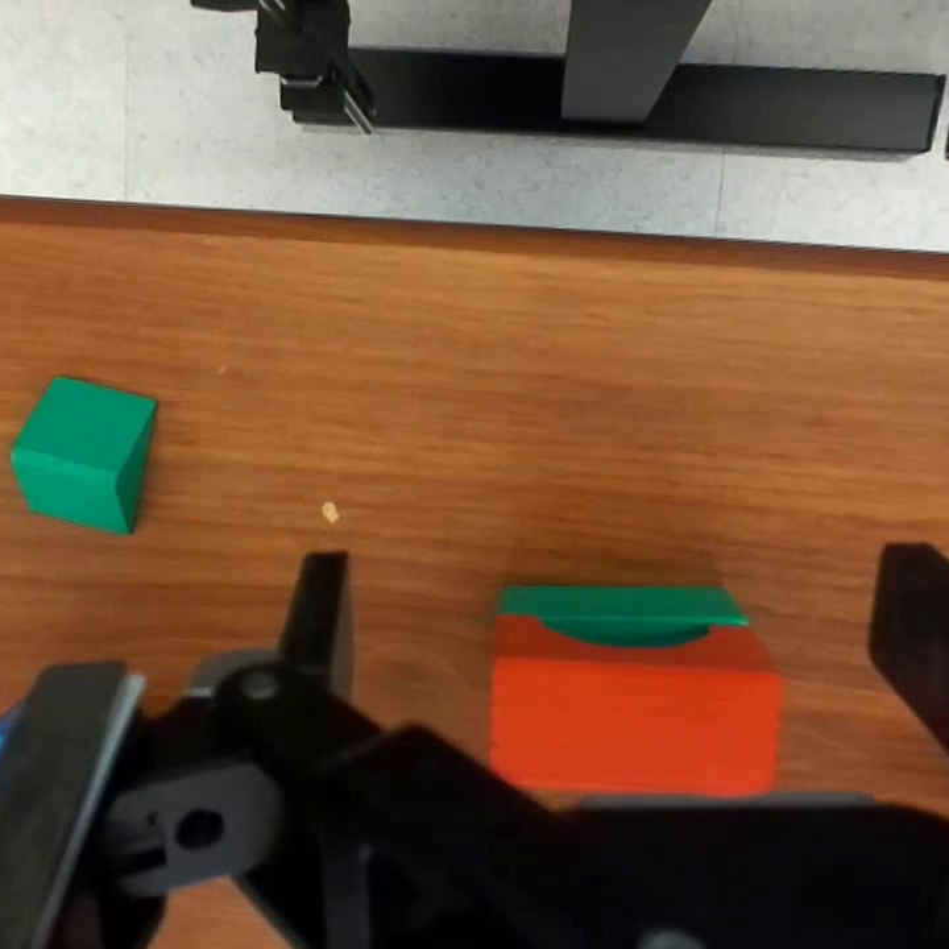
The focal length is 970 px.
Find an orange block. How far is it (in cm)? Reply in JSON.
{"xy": [614, 720], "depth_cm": 21.5}
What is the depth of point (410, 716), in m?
0.281
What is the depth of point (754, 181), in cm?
100.0
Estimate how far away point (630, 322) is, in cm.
25.6
